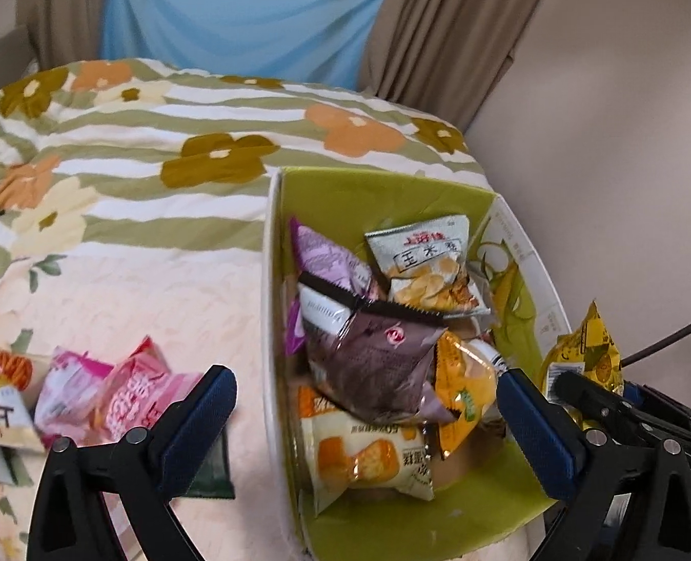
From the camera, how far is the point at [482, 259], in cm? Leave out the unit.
37.2
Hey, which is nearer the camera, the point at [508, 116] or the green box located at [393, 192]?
green box located at [393, 192]
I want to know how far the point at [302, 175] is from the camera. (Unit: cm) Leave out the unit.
28.3
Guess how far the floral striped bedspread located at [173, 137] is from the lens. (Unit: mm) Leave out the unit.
710
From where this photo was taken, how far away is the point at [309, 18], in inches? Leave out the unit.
37.5
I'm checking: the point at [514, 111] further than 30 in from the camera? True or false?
true
